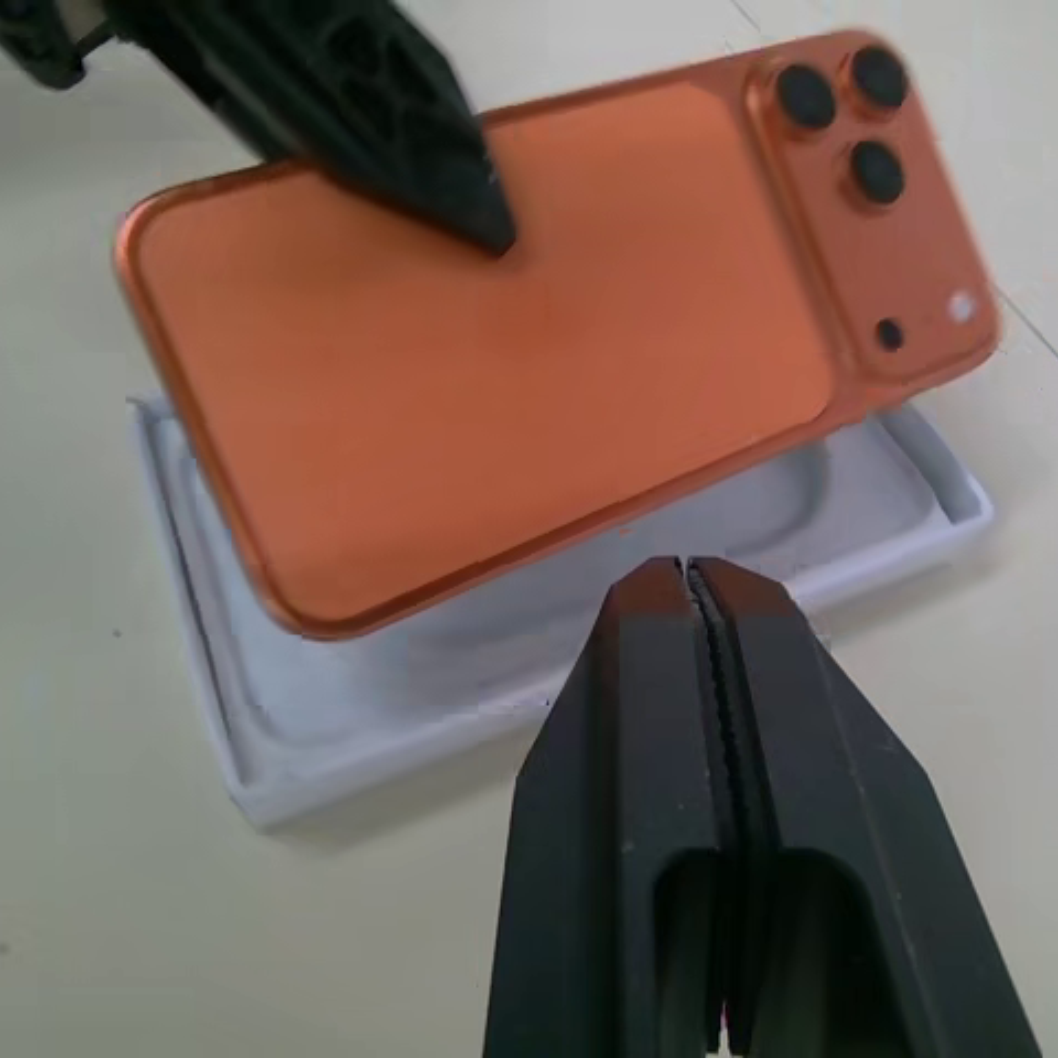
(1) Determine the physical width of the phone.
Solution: I'd estimate 7.6cm.
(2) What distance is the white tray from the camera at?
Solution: 17.6cm, roughly.
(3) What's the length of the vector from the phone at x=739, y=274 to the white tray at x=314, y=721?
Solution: They're about 12.4cm apart.
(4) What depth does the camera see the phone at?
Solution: 17.3cm.
